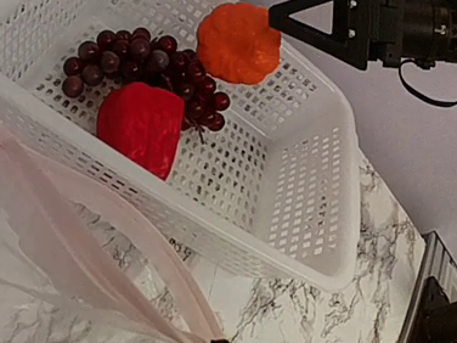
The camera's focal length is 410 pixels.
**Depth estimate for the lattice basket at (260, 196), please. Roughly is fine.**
Approximately 44 centimetres.

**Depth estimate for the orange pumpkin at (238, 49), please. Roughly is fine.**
Approximately 35 centimetres.

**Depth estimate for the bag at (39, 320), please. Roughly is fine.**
Approximately 26 centimetres.

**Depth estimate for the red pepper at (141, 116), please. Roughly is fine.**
Approximately 32 centimetres.

